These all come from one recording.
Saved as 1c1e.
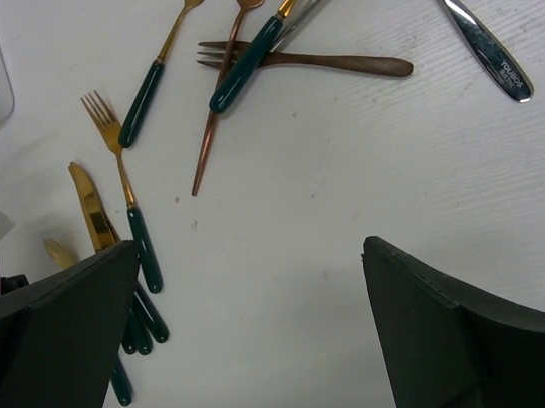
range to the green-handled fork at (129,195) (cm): 36.1
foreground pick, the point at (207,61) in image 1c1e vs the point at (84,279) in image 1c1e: point at (84,279) in image 1c1e
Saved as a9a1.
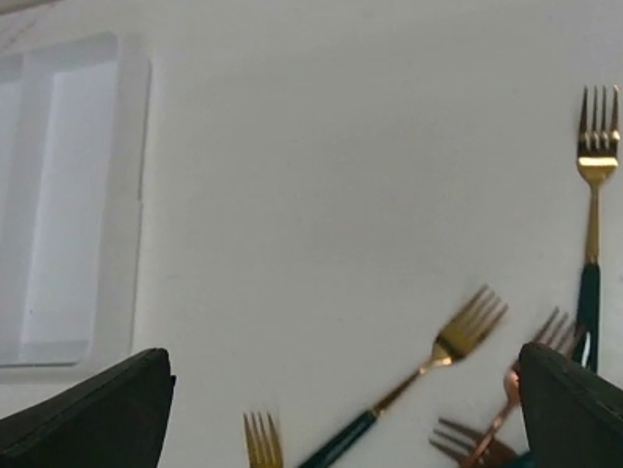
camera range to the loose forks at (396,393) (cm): 38.2
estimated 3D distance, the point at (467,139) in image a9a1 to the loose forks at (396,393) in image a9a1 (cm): 17.4
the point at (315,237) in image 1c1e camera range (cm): 30.3
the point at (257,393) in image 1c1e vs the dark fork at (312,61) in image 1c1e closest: dark fork at (312,61) in image 1c1e
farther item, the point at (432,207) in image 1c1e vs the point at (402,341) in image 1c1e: point at (432,207) in image 1c1e
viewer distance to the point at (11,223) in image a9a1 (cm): 52.8
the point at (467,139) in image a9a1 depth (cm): 41.4
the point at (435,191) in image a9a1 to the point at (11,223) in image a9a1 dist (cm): 34.6
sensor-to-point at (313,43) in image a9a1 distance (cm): 48.4
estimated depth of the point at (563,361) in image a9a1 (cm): 11.9
